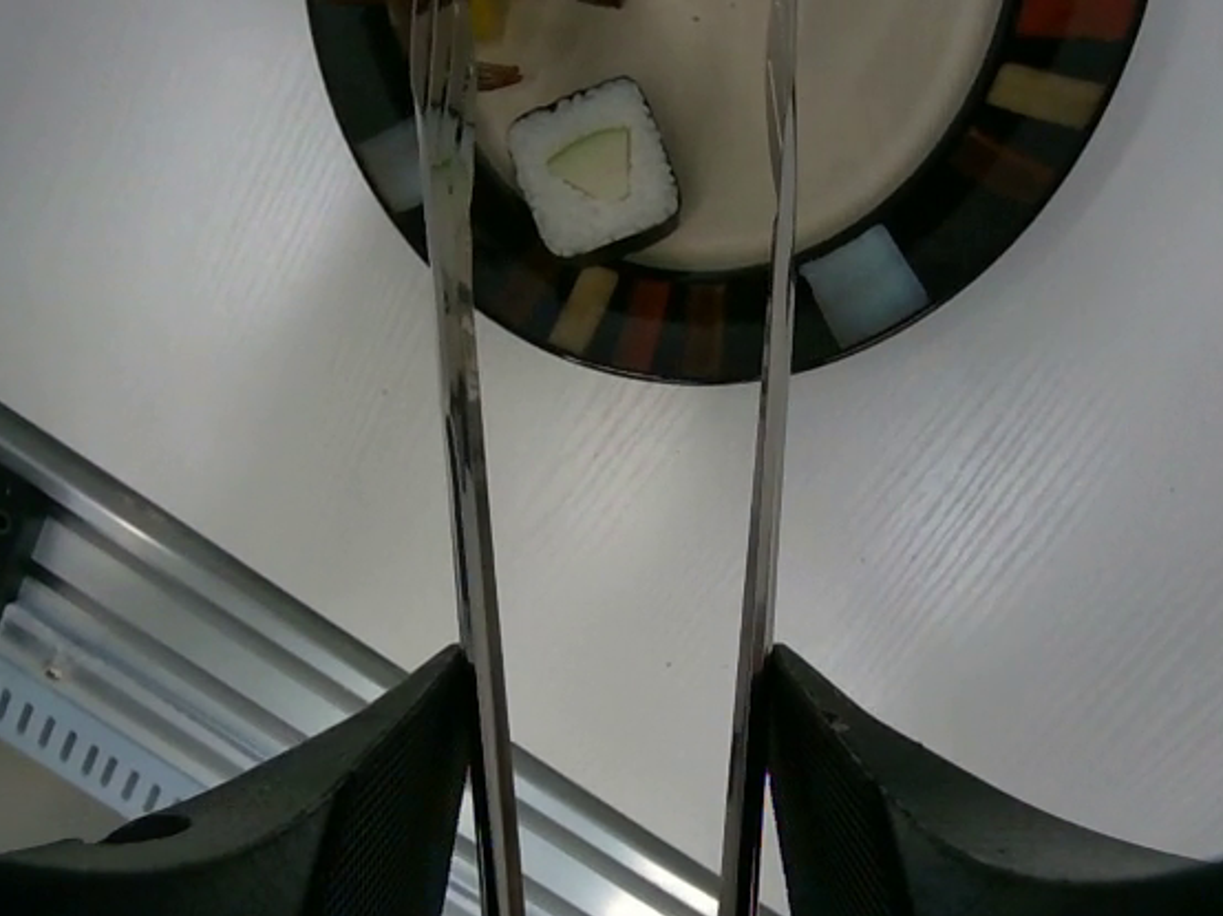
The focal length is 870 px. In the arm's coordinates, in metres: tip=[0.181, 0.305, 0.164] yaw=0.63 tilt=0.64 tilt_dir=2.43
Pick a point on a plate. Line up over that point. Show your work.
Plate: pixel (948, 111)
Spot straight below the gripper: (694, 489)
Gap right in the image: about 0.070 m
Gap up in the image: about 0.113 m
Image right, in the arm's axes = (cos(yaw), sin(yaw)) = (cos(0.63), sin(0.63)) = (0.808, 0.589)
Image up, in the arm's axes = (-sin(yaw), cos(yaw)) = (-0.589, 0.808)
Move = gap right * image right + gap up * image up = 0.070 * (0.808, 0.589) + 0.113 * (-0.589, 0.808) = (-0.010, 0.133) m
Target = tip + move = (0.181, 0.305) + (-0.010, 0.133) = (0.171, 0.438) m
Length of the move = sqrt((-0.010)^2 + 0.133^2) = 0.133 m
Lined up before the move (within 0.02 m)? 0.133 >= 0.02, so no
